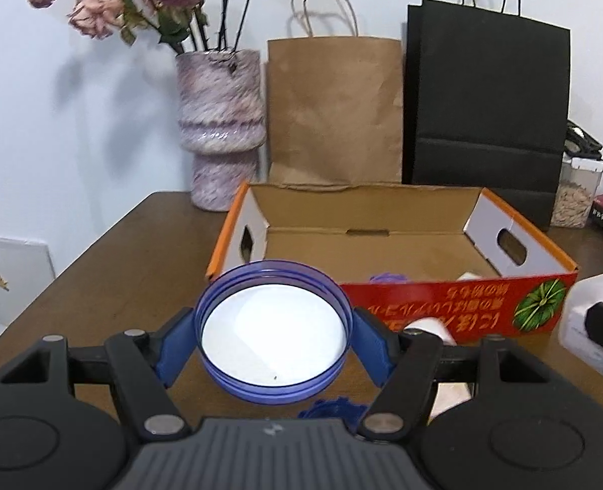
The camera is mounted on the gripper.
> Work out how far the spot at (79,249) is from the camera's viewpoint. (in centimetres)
Estimated at 76.4 cm.
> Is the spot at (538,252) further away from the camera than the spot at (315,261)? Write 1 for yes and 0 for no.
0
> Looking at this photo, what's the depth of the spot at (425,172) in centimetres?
Estimated at 51.1 cm.
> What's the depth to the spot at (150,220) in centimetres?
Close to 53.4 cm.
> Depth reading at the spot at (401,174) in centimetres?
I'd estimate 56.4 cm.
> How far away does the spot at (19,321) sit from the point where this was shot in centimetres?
30.3 cm or so.
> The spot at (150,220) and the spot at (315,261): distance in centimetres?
Just about 26.8 cm.
